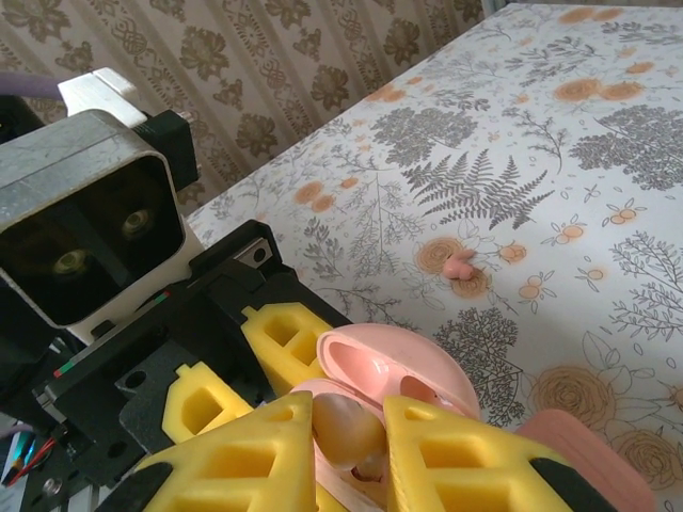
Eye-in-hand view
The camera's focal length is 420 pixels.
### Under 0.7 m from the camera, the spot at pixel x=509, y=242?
yes

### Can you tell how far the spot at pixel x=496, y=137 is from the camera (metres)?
around 0.420 m

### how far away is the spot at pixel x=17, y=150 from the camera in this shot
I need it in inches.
around 3.5 in

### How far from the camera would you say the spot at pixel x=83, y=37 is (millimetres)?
around 522 mm

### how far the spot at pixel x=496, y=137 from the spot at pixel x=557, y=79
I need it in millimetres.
around 106 mm

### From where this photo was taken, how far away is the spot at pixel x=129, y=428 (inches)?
around 4.3 in

